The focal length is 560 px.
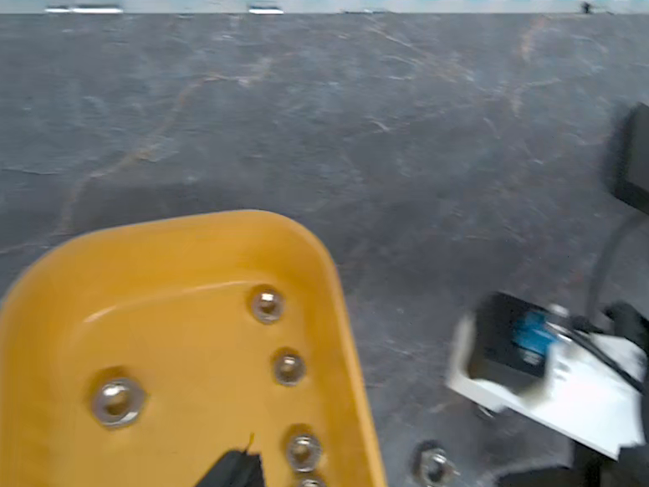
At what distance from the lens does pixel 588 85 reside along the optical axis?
20.36 inches

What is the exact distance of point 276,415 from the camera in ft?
1.19

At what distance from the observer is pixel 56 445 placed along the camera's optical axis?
341mm

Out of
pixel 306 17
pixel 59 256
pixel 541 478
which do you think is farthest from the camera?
pixel 306 17

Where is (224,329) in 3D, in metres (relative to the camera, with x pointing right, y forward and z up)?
(-0.058, 0.381, -0.047)

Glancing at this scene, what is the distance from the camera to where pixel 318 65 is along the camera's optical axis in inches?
19.07

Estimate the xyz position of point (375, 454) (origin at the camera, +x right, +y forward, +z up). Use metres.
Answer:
(0.030, 0.305, -0.100)

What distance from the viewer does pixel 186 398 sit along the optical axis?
362mm

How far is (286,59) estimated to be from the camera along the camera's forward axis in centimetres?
48.4

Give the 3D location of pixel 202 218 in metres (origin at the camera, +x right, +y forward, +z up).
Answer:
(-0.066, 0.340, 0.016)

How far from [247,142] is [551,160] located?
26.3cm

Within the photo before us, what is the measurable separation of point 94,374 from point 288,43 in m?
0.28

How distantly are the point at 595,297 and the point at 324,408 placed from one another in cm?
22.4

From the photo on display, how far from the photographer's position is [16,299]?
31.2 cm

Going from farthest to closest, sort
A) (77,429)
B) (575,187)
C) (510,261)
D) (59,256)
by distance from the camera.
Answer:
(575,187) → (510,261) → (77,429) → (59,256)

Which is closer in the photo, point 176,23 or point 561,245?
point 561,245

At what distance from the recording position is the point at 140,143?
433 millimetres

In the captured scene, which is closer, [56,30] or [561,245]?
[561,245]

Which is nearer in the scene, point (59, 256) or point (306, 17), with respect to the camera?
point (59, 256)

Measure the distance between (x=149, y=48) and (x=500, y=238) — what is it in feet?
1.04

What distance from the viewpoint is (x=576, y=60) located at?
0.53 meters

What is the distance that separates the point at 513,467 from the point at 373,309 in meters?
0.13

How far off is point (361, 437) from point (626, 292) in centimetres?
25.7
